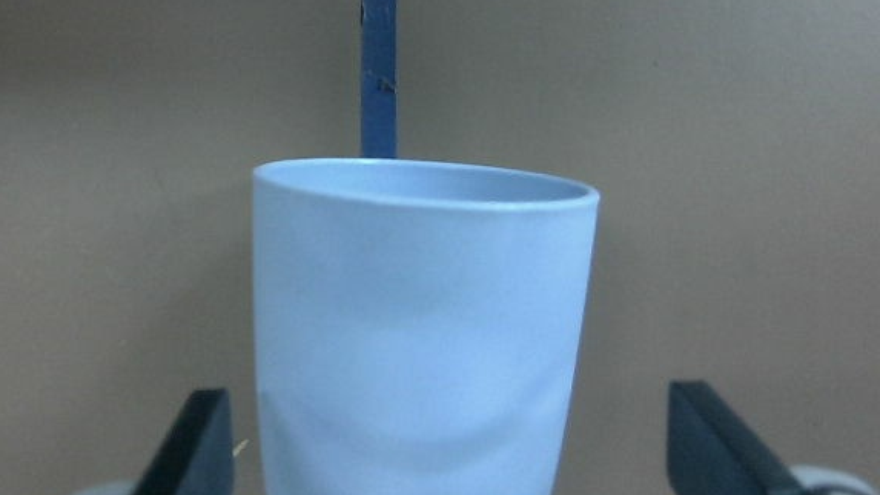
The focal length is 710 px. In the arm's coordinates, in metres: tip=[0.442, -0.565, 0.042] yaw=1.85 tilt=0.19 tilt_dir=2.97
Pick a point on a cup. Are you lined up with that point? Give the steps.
Cup: at (421, 285)
Going straight down, the gripper lands at: (445, 401)
Gap right in the image ≈ -0.006 m
Gap up in the image ≈ 0.028 m
Image right, in the arm's axes = (cos(yaw), sin(yaw)) = (cos(1.85), sin(1.85)) = (-0.276, 0.961)
Image up, in the arm's axes = (-sin(yaw), cos(yaw)) = (-0.961, -0.276)
Move = gap right × image right + gap up × image up = -0.006 × (-0.276, 0.961) + 0.028 × (-0.961, -0.276) = (-0.025, -0.013) m
Goal = tip + move = (0.442, -0.565) + (-0.025, -0.013) = (0.417, -0.578) m
Distance to move = √((-0.025)² + (-0.013)²) = 0.028 m
Lined up (within 0.02 m)? 0.028 ≥ 0.02, so no
